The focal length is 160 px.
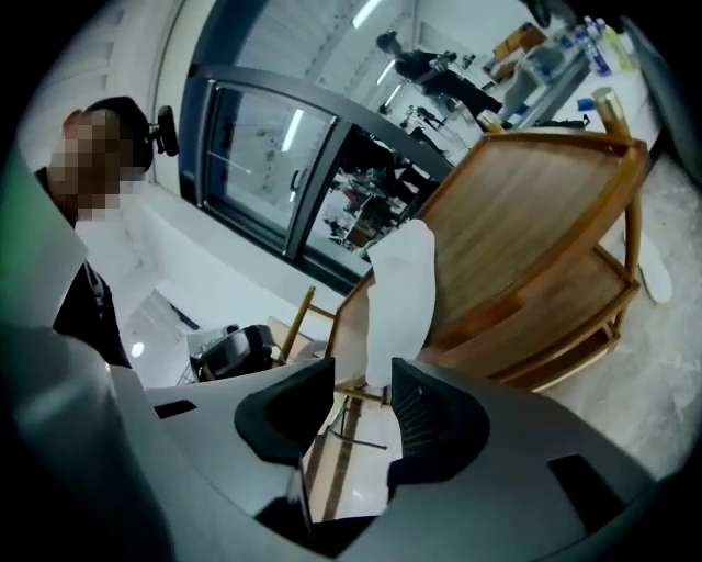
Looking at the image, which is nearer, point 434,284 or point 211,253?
point 434,284

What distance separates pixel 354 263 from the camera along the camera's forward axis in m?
1.299

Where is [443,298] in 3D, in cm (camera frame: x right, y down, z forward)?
(9.7, 2.2, 17.0)

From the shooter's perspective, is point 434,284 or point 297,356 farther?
point 297,356

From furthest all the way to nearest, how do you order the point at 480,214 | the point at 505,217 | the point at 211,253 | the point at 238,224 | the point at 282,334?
the point at 282,334
the point at 238,224
the point at 211,253
the point at 480,214
the point at 505,217

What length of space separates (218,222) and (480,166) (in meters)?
1.351

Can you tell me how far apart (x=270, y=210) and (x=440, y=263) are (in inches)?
41.03

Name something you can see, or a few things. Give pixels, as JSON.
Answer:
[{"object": "slipper", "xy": [400, 296]}]

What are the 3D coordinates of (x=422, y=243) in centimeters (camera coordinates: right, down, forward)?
(10.2, -5.3, 23.9)

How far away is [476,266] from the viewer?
0.146 metres

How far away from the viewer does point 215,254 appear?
80.4 centimetres

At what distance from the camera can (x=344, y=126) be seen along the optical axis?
0.512 m

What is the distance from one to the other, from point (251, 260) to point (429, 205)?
0.986m

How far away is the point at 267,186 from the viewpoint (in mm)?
805

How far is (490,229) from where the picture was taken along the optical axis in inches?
5.76

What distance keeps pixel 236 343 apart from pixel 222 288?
122.7cm

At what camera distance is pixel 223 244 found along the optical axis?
33.77 inches

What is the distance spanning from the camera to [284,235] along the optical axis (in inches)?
41.13
